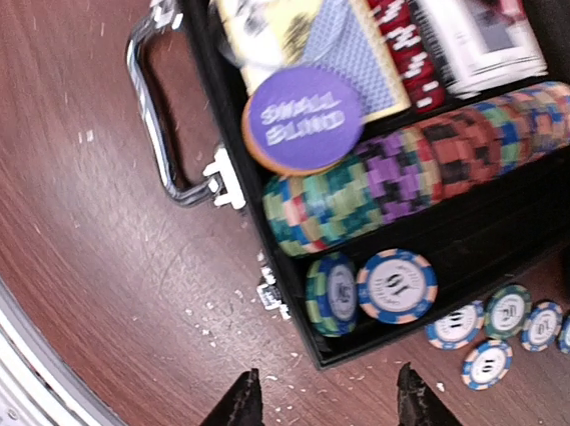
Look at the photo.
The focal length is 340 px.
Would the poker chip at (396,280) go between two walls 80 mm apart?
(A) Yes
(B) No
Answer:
A
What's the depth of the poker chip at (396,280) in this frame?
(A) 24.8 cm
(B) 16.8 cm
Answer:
B
